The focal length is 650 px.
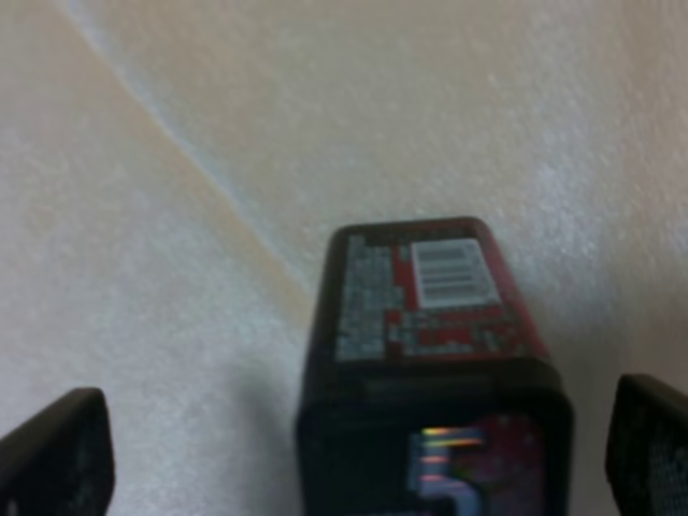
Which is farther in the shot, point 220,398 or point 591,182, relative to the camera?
point 220,398

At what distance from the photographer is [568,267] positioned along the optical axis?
0.565 feet

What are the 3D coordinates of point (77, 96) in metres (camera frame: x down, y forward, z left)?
(-0.039, 0.160, 0.065)

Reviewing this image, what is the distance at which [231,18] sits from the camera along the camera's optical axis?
0.151 m

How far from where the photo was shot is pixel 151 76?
157mm

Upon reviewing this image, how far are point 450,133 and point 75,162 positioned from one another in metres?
0.094

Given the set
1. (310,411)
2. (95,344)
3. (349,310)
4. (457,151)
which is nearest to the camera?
(310,411)

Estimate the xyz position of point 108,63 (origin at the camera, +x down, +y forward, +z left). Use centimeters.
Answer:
(-4.6, 15.7, 5.6)

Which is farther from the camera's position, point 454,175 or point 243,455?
point 243,455

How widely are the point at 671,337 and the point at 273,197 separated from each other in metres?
0.114

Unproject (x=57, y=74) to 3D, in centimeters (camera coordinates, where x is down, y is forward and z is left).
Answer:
(-4.4, 15.8, 6.9)

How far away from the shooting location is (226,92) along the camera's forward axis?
15.8 centimetres

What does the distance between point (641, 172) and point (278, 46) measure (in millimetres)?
93

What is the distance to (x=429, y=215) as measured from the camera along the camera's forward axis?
16.7cm

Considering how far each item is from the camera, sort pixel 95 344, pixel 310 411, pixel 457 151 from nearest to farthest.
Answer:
pixel 310 411 → pixel 457 151 → pixel 95 344

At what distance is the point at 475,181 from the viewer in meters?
0.163

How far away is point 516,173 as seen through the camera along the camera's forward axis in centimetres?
16.2

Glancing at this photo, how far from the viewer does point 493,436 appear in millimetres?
96

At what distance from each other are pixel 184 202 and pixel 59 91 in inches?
1.53

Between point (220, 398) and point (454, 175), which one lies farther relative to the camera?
point (220, 398)

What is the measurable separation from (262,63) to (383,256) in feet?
0.178

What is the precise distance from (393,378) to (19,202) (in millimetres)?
122

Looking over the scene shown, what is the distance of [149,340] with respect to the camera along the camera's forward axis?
7.30 inches
